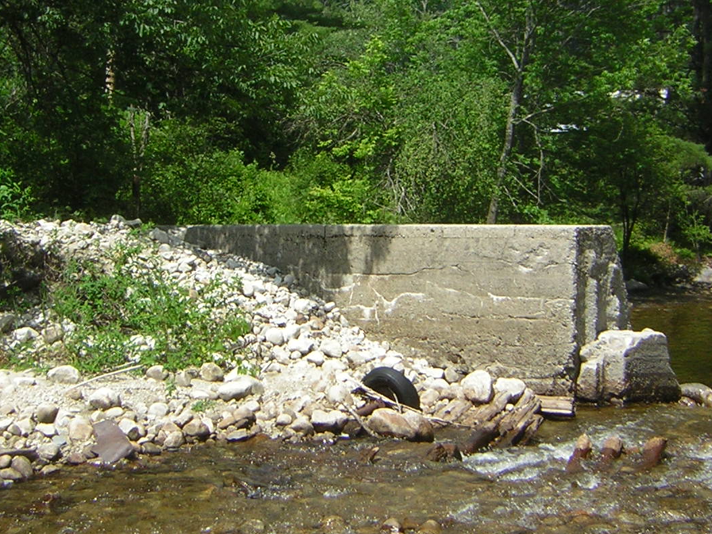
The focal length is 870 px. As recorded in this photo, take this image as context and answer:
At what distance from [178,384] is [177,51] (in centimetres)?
520

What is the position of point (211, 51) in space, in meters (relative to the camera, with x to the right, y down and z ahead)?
(-1.83, -2.72, 10.91)

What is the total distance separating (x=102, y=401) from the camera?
6877 millimetres

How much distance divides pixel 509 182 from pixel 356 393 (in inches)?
276

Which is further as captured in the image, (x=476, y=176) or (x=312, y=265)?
(x=476, y=176)

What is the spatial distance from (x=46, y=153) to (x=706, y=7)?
20516 mm

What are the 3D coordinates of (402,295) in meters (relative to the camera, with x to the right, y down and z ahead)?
(0.46, 0.27, 8.65)

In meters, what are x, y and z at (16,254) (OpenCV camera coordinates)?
(-3.28, -0.13, 8.51)

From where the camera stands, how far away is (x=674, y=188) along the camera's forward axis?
20.5 meters

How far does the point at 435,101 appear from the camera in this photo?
12.4m

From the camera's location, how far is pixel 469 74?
1445 centimetres

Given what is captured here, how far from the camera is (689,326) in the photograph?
46.5 feet

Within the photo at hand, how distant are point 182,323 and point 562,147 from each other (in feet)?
31.9

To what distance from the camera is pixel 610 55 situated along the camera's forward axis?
1495 centimetres

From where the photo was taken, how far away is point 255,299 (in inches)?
346

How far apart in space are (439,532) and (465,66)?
11.1m

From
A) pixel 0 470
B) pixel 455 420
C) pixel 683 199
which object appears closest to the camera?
pixel 0 470

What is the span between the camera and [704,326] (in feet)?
46.6

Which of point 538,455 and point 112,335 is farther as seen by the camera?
point 112,335

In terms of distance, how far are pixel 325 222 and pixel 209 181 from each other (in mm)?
1783

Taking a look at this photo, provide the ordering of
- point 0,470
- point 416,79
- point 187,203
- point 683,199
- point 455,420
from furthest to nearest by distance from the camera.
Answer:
point 683,199
point 416,79
point 187,203
point 455,420
point 0,470

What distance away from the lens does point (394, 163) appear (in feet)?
39.6
